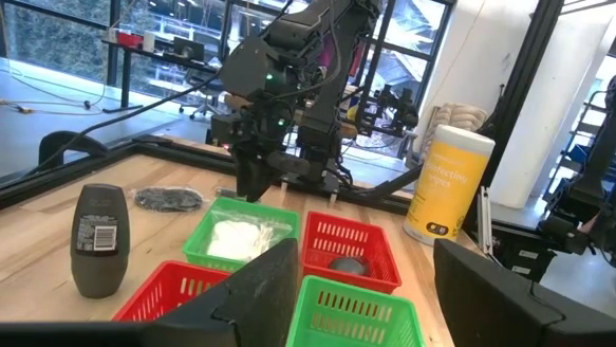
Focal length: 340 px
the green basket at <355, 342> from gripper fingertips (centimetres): 27
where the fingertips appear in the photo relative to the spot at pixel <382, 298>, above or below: above
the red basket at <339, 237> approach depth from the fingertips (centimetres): 36
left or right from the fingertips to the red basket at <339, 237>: left
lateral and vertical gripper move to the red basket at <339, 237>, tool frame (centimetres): left: 1 / down: 18
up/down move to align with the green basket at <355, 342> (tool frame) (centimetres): down: 21
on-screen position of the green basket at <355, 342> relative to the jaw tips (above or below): below
